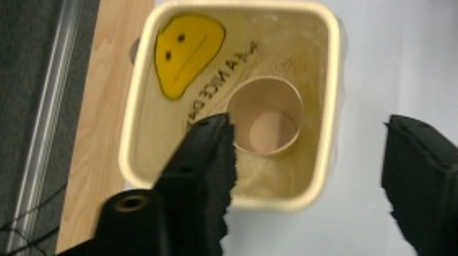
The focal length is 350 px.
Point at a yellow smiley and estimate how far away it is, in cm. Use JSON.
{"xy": [190, 38], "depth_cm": 32.0}
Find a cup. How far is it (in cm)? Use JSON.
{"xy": [265, 101], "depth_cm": 36.4}
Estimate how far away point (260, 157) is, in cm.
38.9
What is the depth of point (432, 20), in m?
0.388
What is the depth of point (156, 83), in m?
0.304
